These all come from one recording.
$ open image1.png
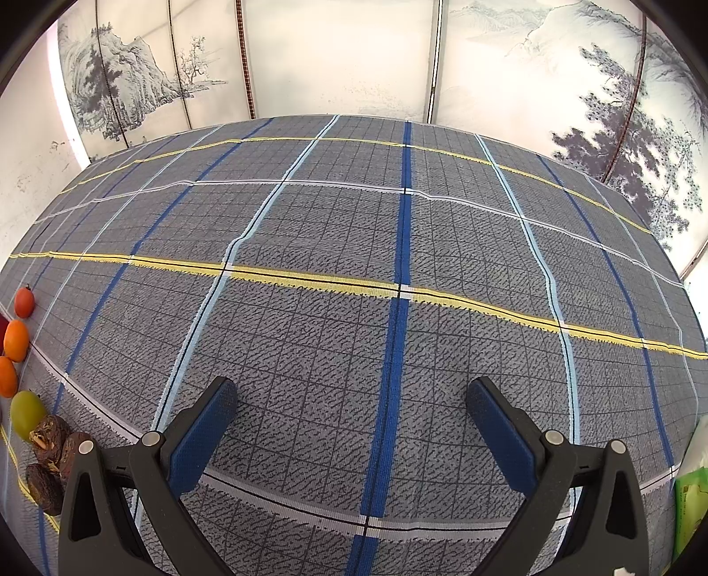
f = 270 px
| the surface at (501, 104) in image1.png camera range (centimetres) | 44 |
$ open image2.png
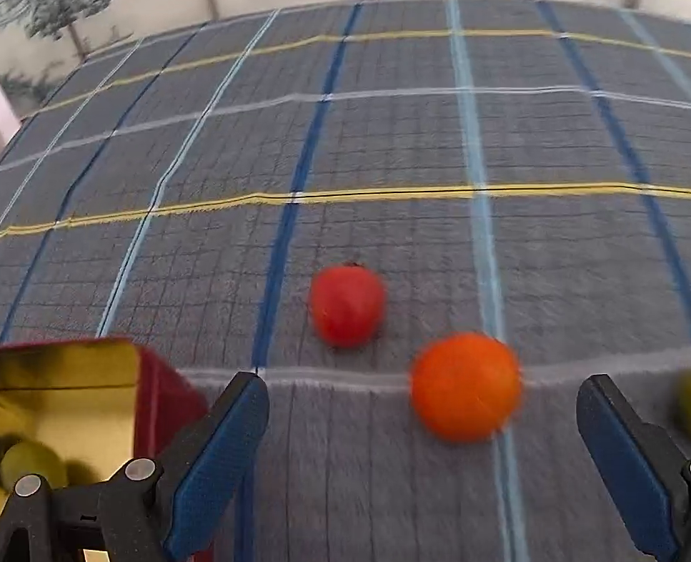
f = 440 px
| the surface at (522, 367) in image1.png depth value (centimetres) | 12 |
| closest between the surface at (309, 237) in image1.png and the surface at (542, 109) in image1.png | surface at (309, 237) in image1.png |
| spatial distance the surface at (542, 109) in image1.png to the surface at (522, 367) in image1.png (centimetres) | 66 |
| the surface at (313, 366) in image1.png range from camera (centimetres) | 12 |
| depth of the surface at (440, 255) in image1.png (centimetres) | 16 |
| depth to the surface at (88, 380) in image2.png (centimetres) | 19 |
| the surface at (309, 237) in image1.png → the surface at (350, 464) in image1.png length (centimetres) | 13 |
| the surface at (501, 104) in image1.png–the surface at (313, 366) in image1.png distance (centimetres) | 69 |
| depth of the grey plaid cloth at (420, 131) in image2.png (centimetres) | 27 |
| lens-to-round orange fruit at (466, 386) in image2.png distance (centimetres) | 14 |
